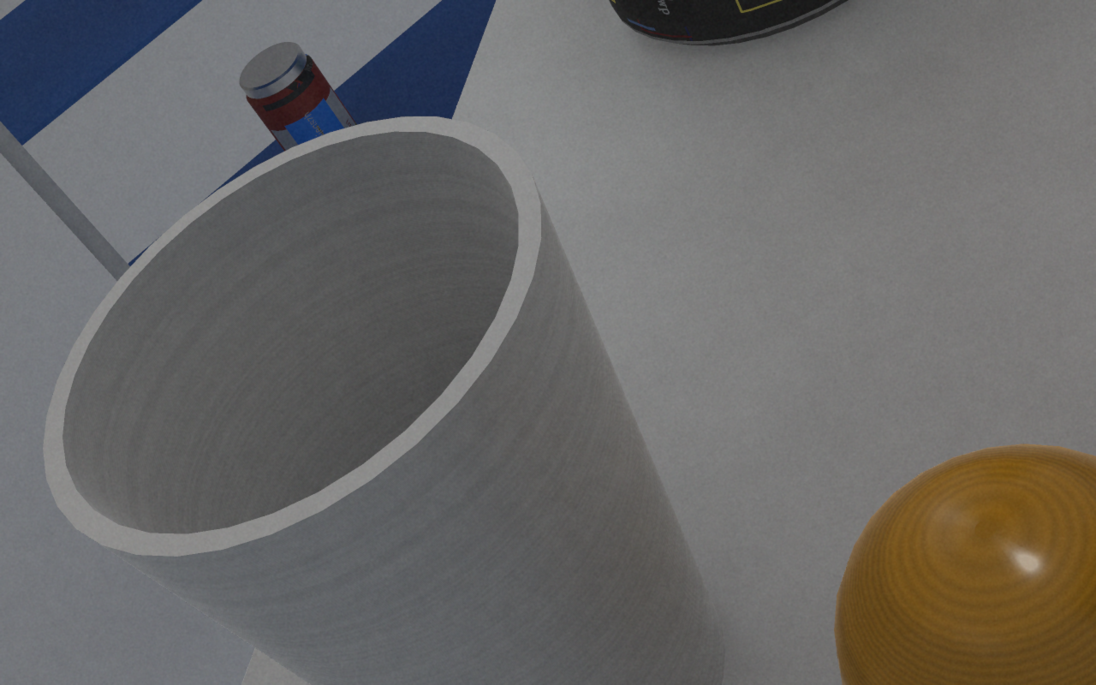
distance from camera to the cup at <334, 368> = 0.23 m
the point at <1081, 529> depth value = 0.18 m
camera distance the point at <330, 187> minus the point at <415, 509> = 0.05 m
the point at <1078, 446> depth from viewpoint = 0.24 m
